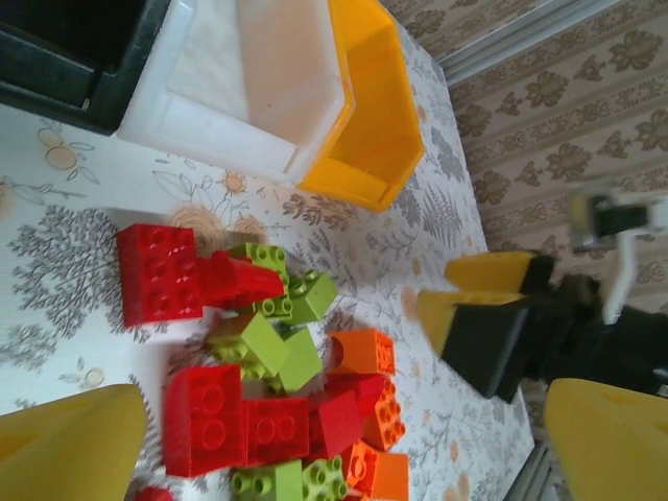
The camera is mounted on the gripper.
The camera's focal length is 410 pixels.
Relative to the gripper's fingertips, the more distant of the red lego seen at (x=157, y=255) and the white bin seen at (x=240, y=89) is the white bin.
With respect to the fingertips, the orange-yellow bin seen at (x=386, y=159) shows up on the right side of the frame.
Sliding the red lego seen at (x=157, y=255) over to the orange-yellow bin seen at (x=386, y=159) would move it in the image in this vertical direction: up.
Pushing the red lego seen at (x=157, y=255) to the orange-yellow bin seen at (x=386, y=159) moves it, in depth from the camera, farther
